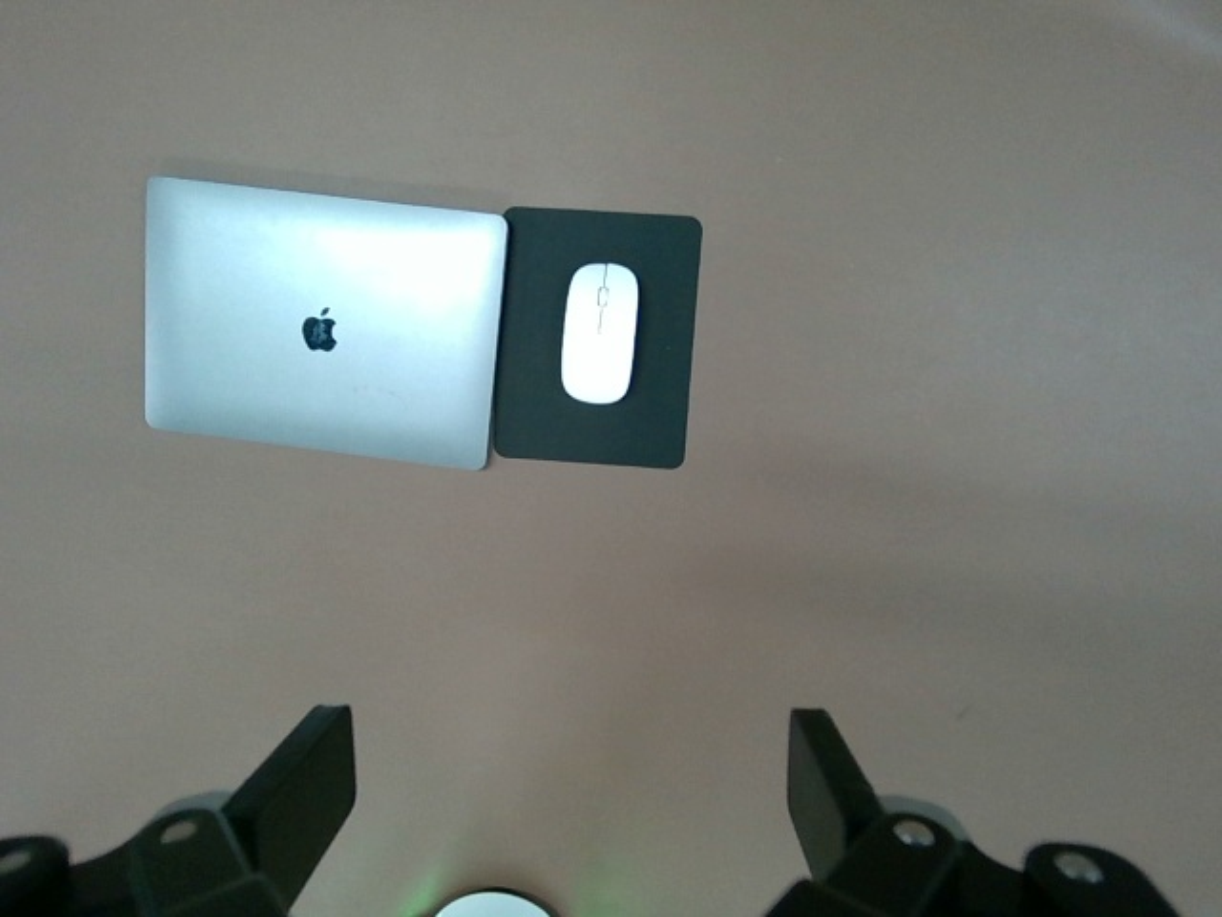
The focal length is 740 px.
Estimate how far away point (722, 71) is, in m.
0.58
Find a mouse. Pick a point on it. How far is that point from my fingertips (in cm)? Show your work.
Where the fingertips would meet: at (570, 746), depth ≈ 16.4 cm
Mouse: at (604, 291), depth ≈ 60.6 cm
Ahead = object depth - fingertip depth = 60.6 - 16.4 = 44.2 cm
Right of the fingertips ≈ 0.0 cm
Down from the fingertips ≈ -20.6 cm
Straight-line distance = sqrt(ahead^2 + right^2 + down^2) = sqrt(44.2^2 + 0.0^2 + (-20.6)^2) = 48.8 cm
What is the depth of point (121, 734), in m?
0.70
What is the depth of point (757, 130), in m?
0.59
